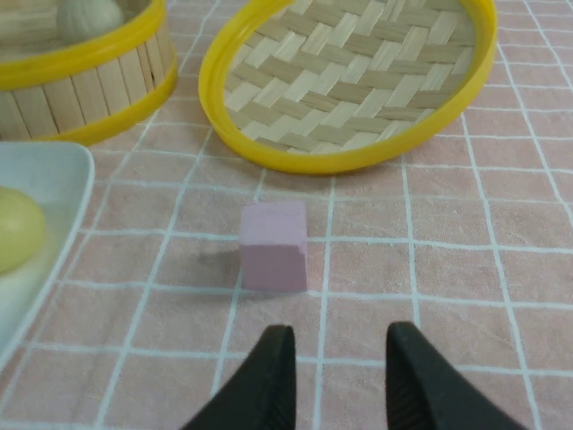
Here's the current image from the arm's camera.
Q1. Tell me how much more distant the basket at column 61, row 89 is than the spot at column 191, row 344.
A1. Estimated 0.105m.

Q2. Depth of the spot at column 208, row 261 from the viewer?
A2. The depth is 0.313m.

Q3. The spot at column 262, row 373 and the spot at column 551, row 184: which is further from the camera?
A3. The farther one is the spot at column 551, row 184.

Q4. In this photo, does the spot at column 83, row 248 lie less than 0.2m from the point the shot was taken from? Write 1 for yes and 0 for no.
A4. 0

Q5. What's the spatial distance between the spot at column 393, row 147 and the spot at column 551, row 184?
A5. Close to 0.109m.

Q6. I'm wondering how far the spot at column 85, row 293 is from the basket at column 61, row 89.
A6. 0.154m

